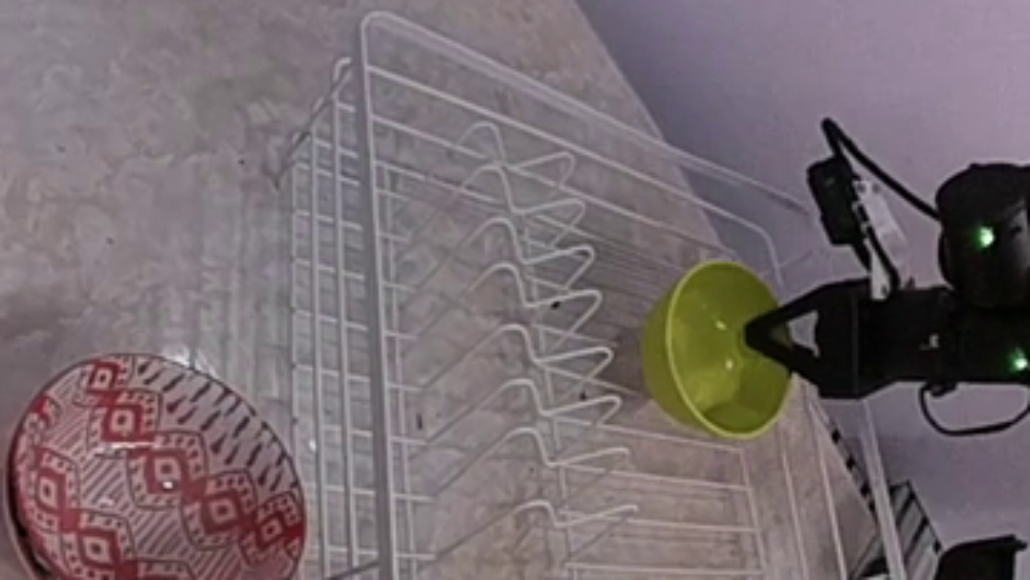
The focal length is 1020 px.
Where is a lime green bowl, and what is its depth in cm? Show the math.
Position in the image: (710, 348)
Edges: (715, 262), (715, 437)
Size in pixels = 437 - 262 = 175 px
True size ≈ 10.8 cm
Depth = focal length × true size / size in pixels = 1020 × 10.8 / 175 = 62.9 cm
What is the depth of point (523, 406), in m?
0.60
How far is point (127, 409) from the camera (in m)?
0.40
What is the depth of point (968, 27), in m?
0.72
